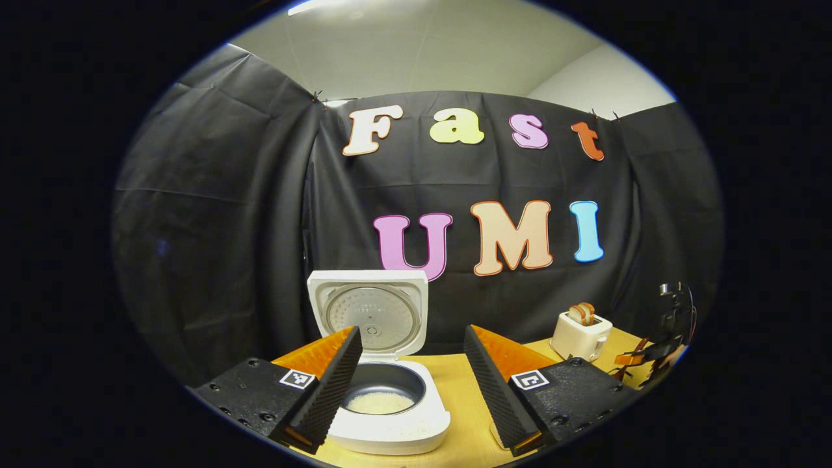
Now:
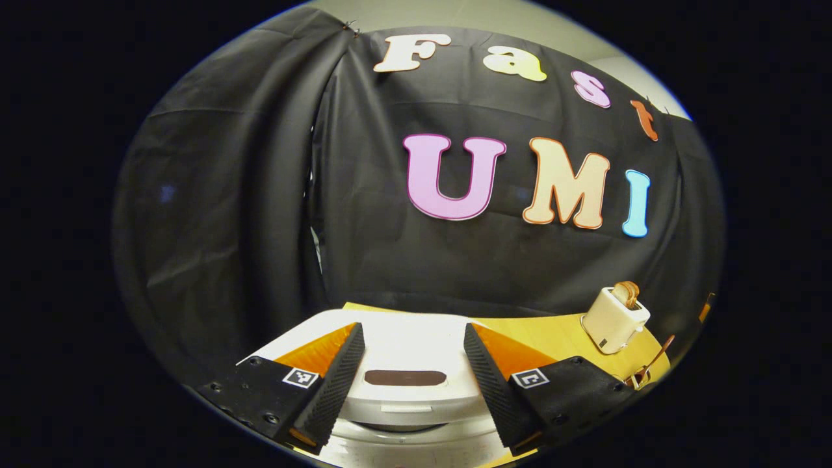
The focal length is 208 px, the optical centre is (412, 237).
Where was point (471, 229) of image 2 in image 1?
[436, 287]
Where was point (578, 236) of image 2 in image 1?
[531, 275]
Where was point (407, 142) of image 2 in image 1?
[376, 223]
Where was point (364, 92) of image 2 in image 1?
[338, 177]
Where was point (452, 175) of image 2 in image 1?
[415, 245]
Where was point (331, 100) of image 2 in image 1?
[312, 188]
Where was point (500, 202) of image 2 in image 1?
[454, 264]
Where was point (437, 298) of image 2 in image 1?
hidden
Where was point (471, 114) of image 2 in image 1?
[422, 192]
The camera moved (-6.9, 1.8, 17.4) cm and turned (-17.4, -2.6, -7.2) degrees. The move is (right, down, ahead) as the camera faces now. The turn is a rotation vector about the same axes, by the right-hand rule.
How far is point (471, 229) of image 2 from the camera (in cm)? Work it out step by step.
Match in image 1: (436, 287)
Lens distortion: too large to triangulate
Depth ≈ 60.8 cm
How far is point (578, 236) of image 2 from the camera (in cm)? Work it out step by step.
Match in image 1: (531, 275)
Lens distortion: too large to triangulate
Depth ≈ 52.7 cm
